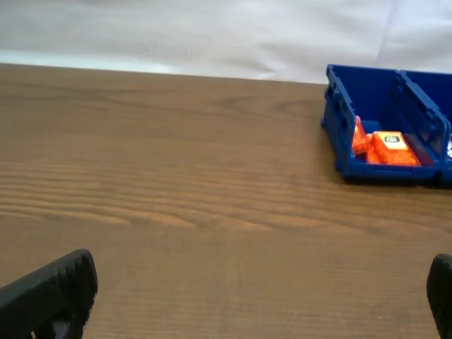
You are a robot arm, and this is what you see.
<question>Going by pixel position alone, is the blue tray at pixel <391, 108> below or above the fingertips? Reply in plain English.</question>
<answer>In the picture, the blue tray at pixel <391, 108> is above the fingertips.</answer>
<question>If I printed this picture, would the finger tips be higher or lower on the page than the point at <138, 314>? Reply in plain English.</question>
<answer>In the picture, the finger tips appear higher than the point at <138, 314>.</answer>
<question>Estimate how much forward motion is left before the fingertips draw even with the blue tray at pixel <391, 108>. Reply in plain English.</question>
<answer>Close to 14.9 in.</answer>
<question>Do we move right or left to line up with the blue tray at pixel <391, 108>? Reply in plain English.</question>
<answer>Easy: right.</answer>
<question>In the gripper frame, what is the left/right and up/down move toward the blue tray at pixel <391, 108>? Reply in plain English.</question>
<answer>It's 6.3 in right and 3.3 in down.</answer>
